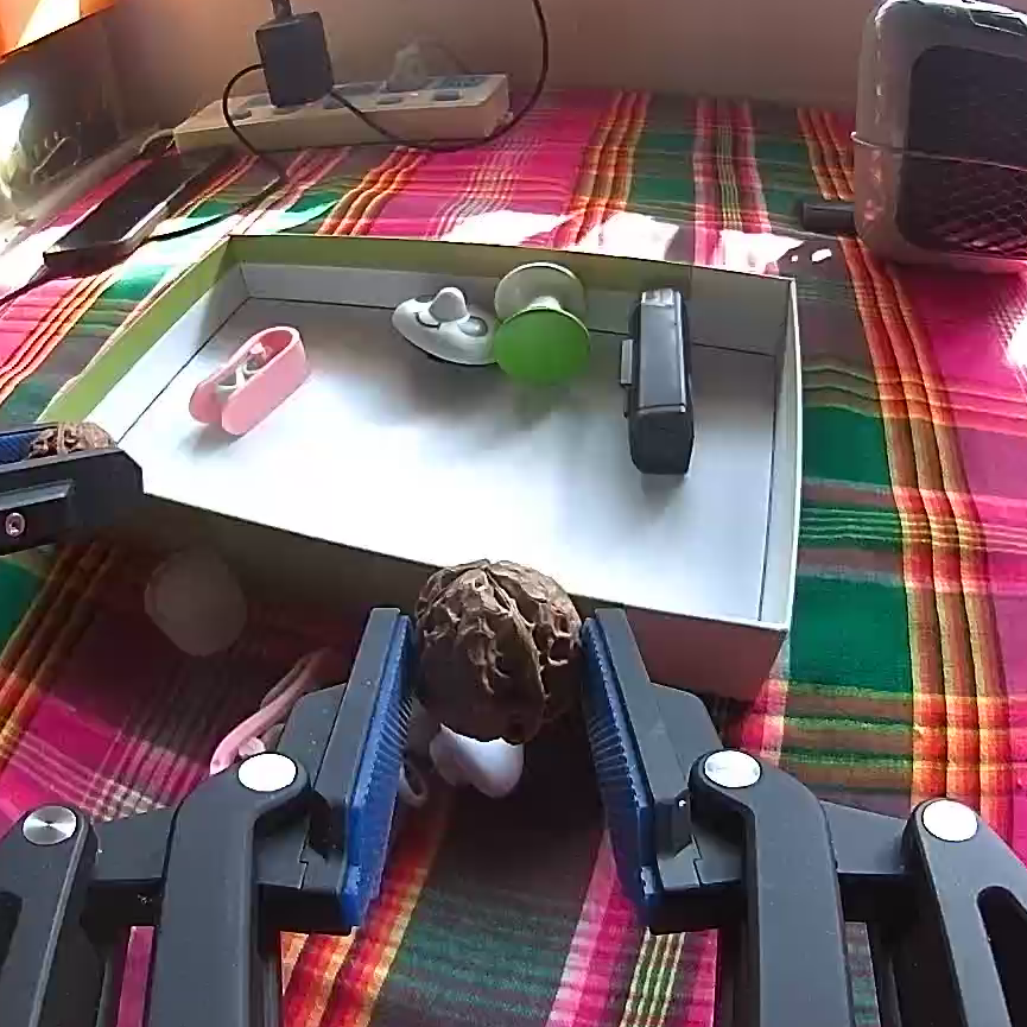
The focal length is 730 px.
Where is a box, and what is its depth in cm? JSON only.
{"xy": [405, 463], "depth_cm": 24.2}
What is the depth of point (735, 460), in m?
0.228
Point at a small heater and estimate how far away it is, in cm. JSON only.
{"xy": [965, 88], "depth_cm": 23.6}
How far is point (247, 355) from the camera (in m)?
0.270
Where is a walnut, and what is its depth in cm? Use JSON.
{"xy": [496, 629], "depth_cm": 10.6}
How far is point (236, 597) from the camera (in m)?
0.198
